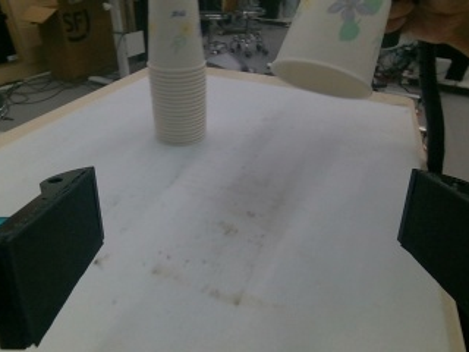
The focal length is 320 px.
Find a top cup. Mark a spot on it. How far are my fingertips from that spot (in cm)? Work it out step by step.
Where the fingertips would meet: at (248, 197), depth: about 11.4 cm
Top cup: at (175, 33), depth: about 35.0 cm
Ahead = object depth - fingertip depth = 35.0 - 11.4 = 23.6 cm
Right of the fingertips: about -6.1 cm
Down from the fingertips: about -16.5 cm
Straight-line distance = sqrt(ahead^2 + right^2 + down^2) = sqrt(23.6^2 + (-6.1)^2 + (-16.5)^2) = 29.4 cm
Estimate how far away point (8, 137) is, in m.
0.44
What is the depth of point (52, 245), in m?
0.07
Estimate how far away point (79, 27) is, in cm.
229.7
